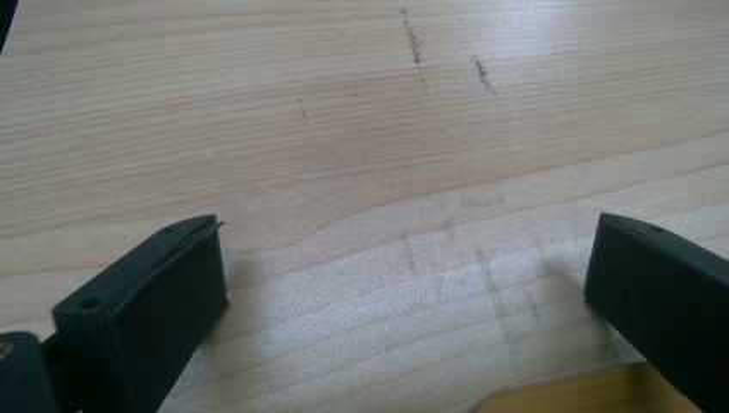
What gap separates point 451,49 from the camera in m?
0.14

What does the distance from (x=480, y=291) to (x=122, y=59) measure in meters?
0.15

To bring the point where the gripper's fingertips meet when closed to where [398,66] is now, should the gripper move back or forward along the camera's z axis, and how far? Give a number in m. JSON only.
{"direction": "forward", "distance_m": 0.020}

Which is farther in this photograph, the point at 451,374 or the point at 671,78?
the point at 671,78

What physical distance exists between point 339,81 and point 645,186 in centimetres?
10.2

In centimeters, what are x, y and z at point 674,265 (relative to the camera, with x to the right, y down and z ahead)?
(5.4, 1.1, 6.4)

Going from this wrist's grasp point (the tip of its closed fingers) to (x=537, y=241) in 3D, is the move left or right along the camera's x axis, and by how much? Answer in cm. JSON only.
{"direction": "right", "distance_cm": 3.8}

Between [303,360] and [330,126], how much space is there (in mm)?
71

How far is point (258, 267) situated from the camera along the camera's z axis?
101 mm

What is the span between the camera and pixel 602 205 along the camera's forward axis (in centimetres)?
10.9

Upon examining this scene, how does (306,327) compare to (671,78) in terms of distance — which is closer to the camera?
(306,327)

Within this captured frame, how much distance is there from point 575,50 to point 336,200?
10.5 cm

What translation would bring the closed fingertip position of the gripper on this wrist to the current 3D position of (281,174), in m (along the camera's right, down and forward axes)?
(-0.036, -0.016, 0.001)

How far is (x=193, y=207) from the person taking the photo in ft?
0.36

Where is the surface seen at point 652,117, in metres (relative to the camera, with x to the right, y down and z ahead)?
(0.096, -0.029, 0.122)

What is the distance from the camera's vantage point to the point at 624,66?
0.434 ft

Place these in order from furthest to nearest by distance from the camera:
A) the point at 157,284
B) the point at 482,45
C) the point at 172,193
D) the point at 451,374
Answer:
the point at 482,45, the point at 172,193, the point at 451,374, the point at 157,284

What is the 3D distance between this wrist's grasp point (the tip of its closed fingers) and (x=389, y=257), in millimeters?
13

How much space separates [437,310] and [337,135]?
0.06 m

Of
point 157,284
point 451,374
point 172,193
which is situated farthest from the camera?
point 172,193

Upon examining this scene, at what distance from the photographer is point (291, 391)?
0.288ft

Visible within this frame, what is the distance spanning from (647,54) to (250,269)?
15.6 cm

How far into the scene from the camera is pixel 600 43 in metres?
0.14

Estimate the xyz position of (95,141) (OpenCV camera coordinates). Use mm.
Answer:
(-86, -21, 119)

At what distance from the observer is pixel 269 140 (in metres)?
0.12

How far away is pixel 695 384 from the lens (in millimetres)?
63

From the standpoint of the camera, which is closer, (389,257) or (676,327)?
(676,327)
